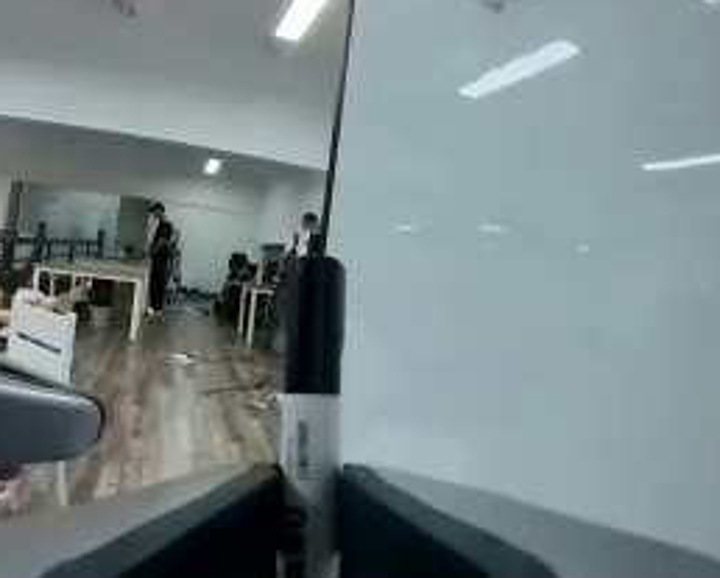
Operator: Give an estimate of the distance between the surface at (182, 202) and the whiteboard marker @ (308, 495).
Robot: ~17.1 feet
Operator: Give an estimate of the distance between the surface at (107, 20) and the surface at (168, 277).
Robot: ~9.8 feet
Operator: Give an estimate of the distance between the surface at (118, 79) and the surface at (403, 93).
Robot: ~13.2 feet
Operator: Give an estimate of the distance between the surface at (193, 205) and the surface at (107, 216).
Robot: ~3.5 feet
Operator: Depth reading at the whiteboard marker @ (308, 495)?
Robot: ~0.4 feet
